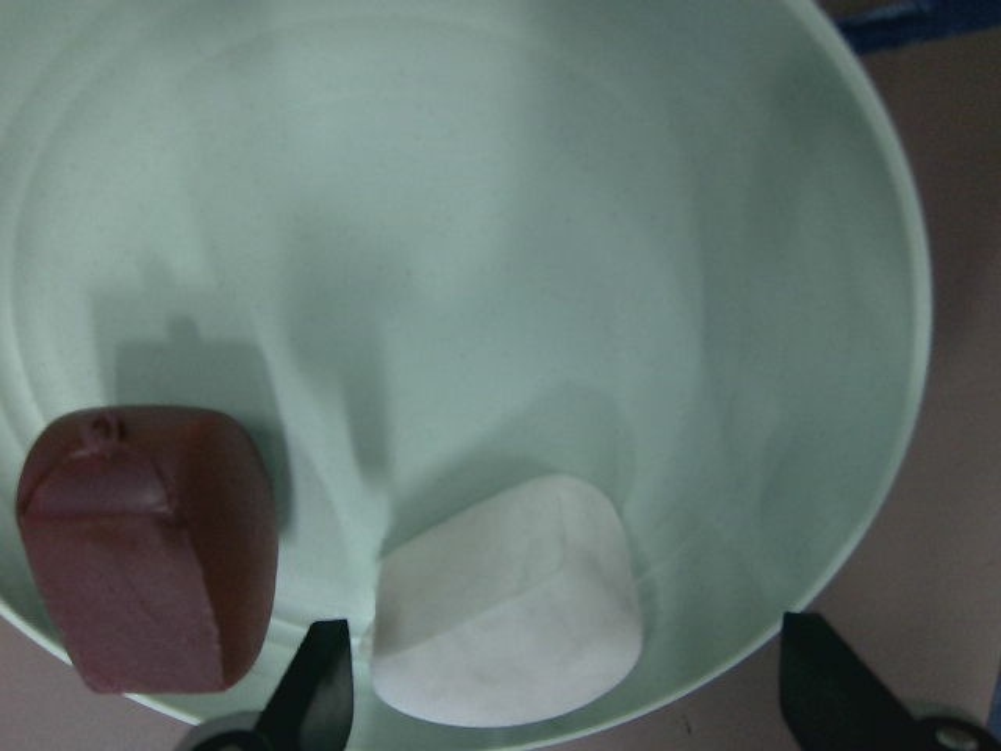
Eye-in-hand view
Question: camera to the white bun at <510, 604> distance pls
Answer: ~14.1 cm

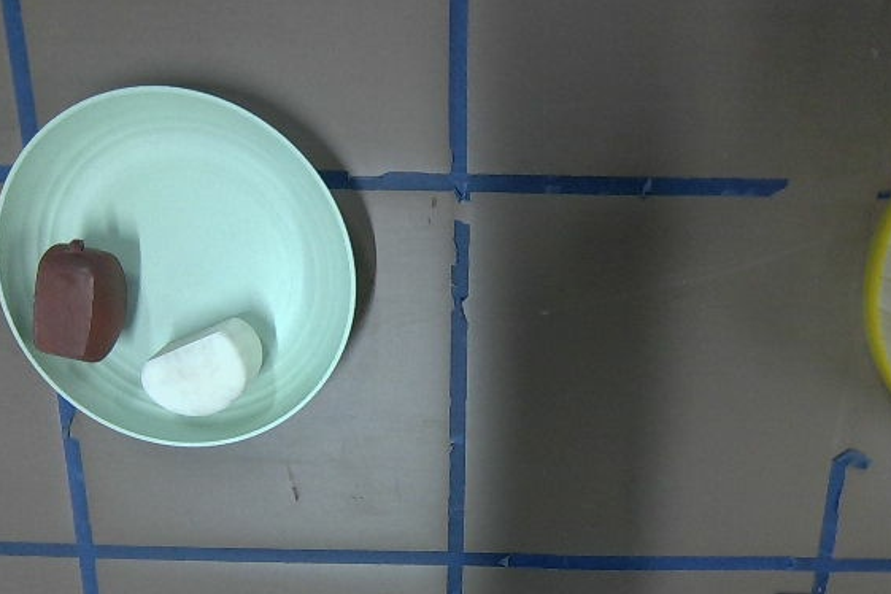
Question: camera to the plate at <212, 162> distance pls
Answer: ~40.8 cm

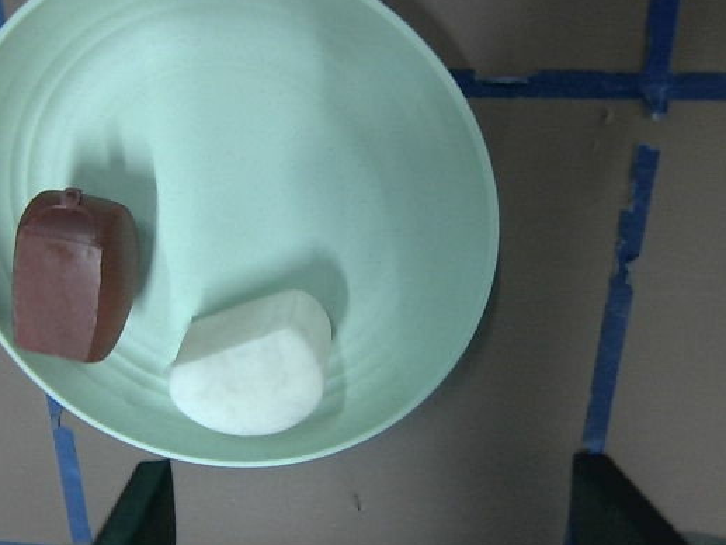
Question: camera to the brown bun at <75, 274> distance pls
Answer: ~22.2 cm

